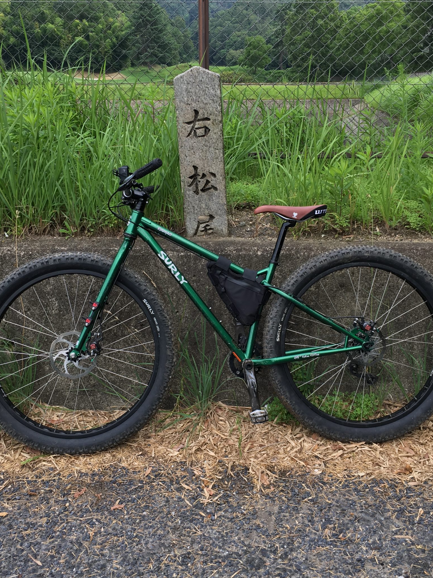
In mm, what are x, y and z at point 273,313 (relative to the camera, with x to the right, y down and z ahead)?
(293, 124, 2536)

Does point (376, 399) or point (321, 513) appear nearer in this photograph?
point (321, 513)

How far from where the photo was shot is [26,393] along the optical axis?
2782 millimetres

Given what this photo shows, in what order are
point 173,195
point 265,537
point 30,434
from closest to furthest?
point 265,537, point 30,434, point 173,195

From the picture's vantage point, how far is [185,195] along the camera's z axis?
280 centimetres

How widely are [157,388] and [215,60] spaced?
2308 millimetres

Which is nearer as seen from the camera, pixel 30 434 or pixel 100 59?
pixel 30 434

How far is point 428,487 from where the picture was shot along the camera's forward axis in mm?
2352

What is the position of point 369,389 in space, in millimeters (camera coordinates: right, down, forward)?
(870, 571, 2827)

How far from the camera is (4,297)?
2.48 m

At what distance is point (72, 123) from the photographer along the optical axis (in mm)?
3210

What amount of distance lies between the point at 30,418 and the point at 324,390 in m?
1.62

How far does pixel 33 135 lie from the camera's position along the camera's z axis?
2.90 metres

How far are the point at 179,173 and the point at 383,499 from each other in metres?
2.05

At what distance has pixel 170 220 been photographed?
300 cm

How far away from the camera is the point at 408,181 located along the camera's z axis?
3.20m

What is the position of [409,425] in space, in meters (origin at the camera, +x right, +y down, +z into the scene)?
(1.01, 0.71, 2.62)

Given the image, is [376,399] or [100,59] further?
[100,59]

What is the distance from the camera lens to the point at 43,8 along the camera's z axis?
3414 mm

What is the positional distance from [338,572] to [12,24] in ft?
12.5

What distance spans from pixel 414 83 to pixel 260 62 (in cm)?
118

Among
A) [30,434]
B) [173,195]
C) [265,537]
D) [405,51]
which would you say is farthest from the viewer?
[405,51]

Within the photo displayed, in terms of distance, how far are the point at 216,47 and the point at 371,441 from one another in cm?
272
